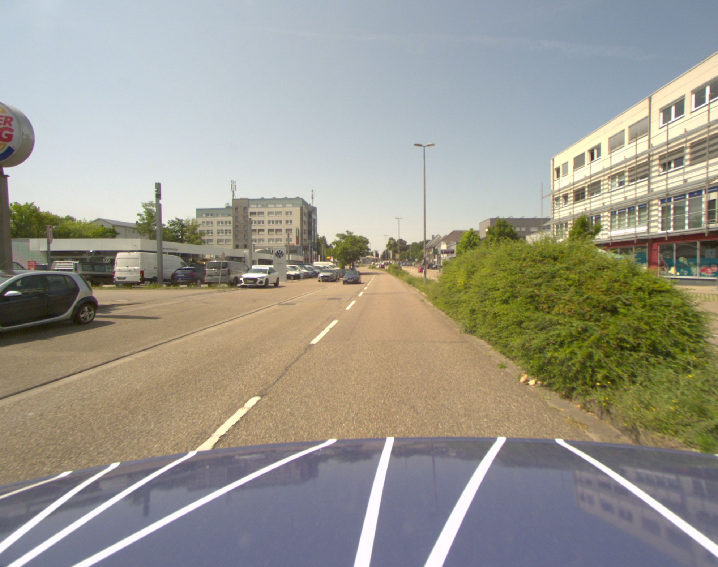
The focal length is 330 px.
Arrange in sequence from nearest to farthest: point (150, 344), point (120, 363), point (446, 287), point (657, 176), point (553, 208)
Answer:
point (120, 363) → point (150, 344) → point (446, 287) → point (657, 176) → point (553, 208)

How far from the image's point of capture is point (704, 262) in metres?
18.6

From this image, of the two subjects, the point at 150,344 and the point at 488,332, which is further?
the point at 150,344

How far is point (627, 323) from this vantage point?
3439 mm

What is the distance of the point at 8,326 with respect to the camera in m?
7.97

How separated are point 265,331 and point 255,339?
92cm

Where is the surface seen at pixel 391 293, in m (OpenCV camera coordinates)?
(2.16, 0.59, 20.62)

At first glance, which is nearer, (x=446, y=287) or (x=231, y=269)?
(x=446, y=287)

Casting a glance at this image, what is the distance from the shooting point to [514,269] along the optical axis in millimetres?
5323

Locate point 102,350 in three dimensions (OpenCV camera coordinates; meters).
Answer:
(-5.48, 1.43, 7.79)

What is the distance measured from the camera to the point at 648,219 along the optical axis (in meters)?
23.0

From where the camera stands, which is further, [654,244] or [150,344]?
[654,244]

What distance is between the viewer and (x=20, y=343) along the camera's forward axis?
27.1 ft

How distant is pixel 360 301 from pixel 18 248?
40272 mm

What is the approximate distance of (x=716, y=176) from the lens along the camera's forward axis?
17.0 metres

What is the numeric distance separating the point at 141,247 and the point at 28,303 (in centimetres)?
3013

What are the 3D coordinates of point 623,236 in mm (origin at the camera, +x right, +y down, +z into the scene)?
(22328, -3987, 25489)

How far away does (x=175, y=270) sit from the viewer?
27.6m

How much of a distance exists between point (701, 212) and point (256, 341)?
82.9 ft

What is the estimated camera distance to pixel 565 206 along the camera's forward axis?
3388 cm

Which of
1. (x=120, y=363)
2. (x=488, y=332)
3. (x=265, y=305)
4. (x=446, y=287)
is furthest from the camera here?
(x=265, y=305)

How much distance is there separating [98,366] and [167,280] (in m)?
22.0

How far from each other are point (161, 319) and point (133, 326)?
1134 mm
